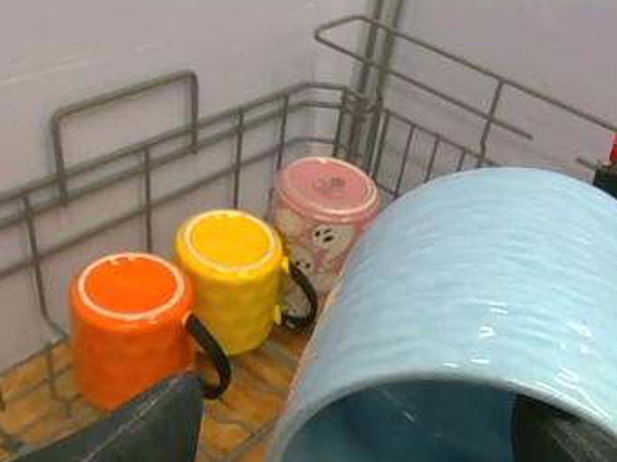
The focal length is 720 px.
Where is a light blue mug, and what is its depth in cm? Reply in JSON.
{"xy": [499, 285], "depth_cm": 14.0}
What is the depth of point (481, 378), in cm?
12.3
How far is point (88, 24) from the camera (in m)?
0.47
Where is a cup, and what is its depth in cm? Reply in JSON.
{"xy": [137, 327], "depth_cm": 46.4}
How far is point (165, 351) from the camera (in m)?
0.49
